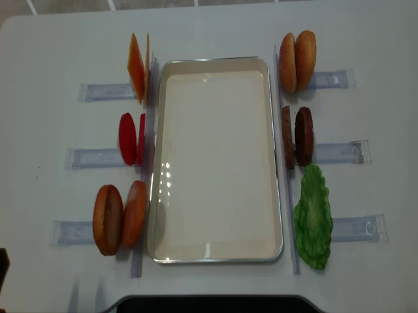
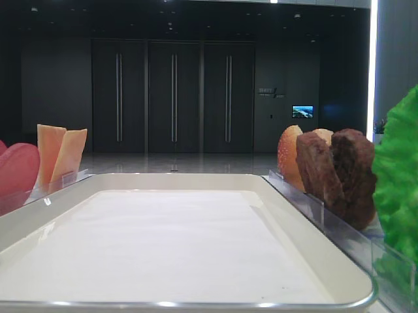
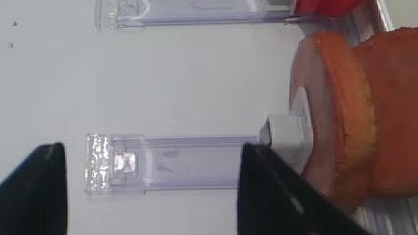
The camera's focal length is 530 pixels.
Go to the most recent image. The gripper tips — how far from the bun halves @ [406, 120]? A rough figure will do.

0.20m

